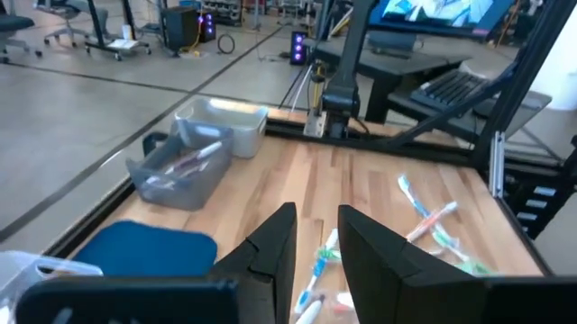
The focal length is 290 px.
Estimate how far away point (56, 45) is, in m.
4.234
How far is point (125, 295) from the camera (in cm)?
3.6
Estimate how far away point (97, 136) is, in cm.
234.7
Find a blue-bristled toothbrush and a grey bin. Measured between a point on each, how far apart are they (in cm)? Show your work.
Blue-bristled toothbrush: at (303, 301), depth ≈ 38.8 cm
Grey bin: at (185, 194), depth ≈ 50.1 cm
Offset in the image plane ≈ 23.7 cm
Depth offset = 50.1 - 38.8 = 11.3 cm
Straight-line distance = sqrt(offset in the image plane^2 + depth offset^2) = sqrt(23.7^2 + 11.3^2) = 26.3 cm
